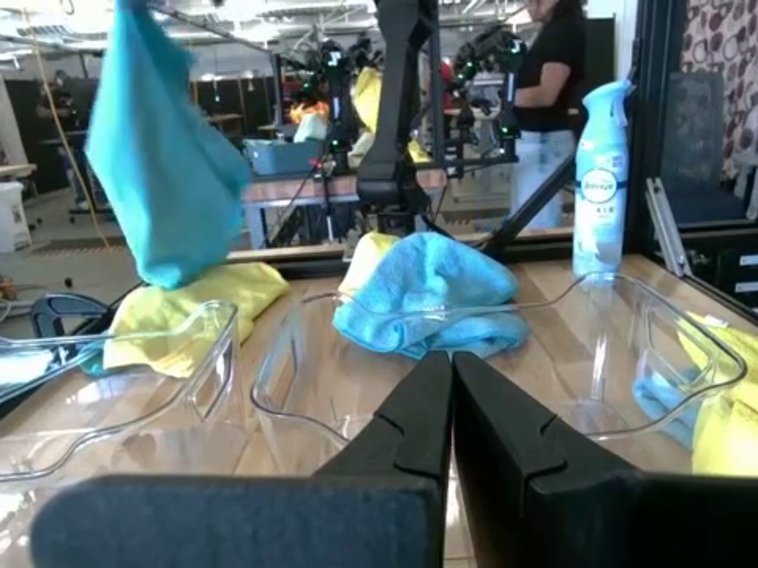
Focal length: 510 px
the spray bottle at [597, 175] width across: 6 cm
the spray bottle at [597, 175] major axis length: 23 cm
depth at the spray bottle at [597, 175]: 61 cm
